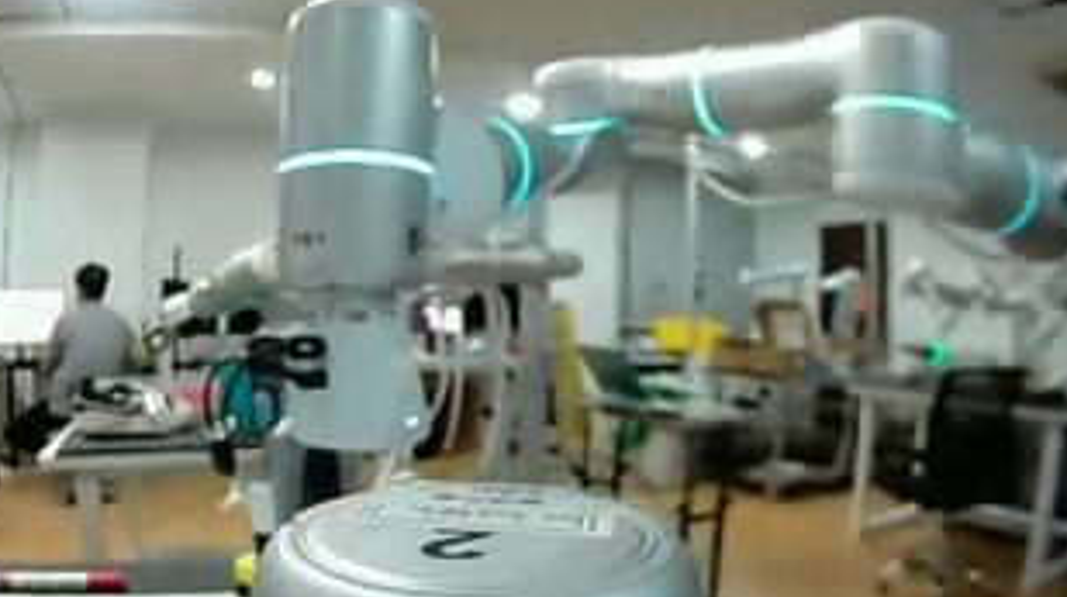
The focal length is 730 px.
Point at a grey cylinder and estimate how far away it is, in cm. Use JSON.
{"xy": [353, 163], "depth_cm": 40.5}
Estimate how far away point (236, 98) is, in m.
4.526
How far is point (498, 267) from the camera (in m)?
2.098
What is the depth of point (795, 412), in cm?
444.3
